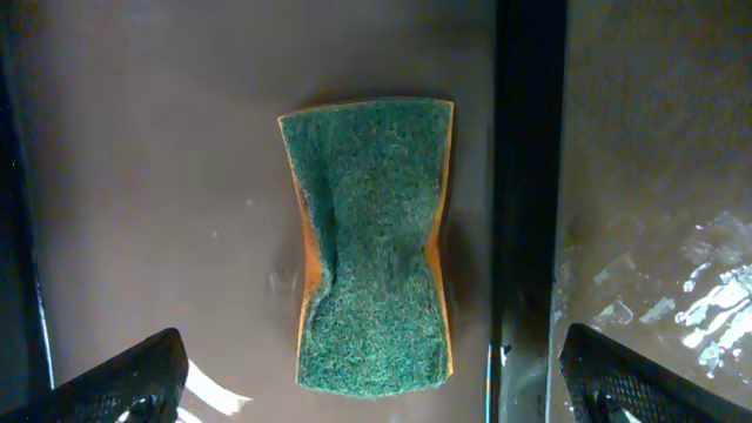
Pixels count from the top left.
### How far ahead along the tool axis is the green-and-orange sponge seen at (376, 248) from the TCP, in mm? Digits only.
35

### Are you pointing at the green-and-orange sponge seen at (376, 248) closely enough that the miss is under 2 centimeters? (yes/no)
Yes

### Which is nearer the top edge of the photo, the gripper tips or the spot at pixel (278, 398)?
The gripper tips

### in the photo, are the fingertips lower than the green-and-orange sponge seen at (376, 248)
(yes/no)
Yes

